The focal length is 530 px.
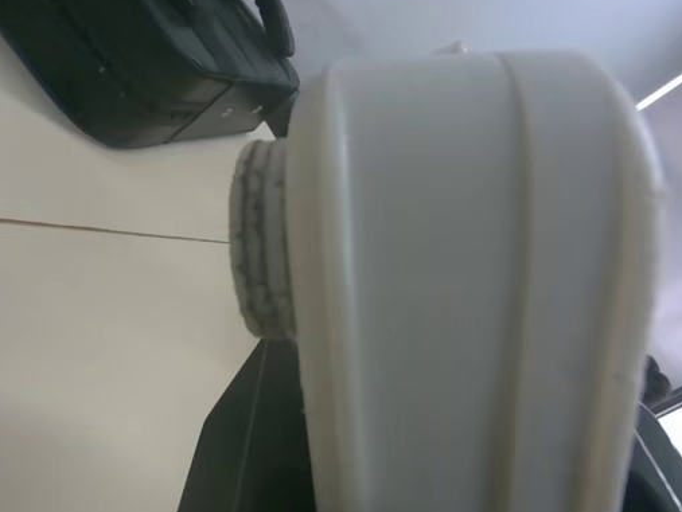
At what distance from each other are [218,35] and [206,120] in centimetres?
7.1

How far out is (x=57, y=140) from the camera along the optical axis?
32.8cm

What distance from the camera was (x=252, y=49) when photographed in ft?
1.53

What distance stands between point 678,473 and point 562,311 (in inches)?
1.10

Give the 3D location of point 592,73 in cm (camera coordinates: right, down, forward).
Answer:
(2.8, -2.0, 5.8)

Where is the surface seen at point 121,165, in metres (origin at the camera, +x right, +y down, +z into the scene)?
(-0.150, -0.062, 0.364)

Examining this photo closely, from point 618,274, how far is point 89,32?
371 millimetres

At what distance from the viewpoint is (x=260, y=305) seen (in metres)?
0.06

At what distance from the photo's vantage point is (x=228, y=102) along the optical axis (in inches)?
17.24

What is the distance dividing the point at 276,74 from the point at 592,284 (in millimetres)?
483

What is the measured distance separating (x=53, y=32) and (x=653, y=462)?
394 mm

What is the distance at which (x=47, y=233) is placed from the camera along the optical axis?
28.5 cm

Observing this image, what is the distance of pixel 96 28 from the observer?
0.34 meters

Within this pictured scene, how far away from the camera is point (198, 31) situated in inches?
14.54

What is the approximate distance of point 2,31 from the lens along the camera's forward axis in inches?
13.34

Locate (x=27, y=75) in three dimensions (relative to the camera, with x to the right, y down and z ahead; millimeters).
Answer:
(-199, -115, 336)

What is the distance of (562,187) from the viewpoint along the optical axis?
53 millimetres
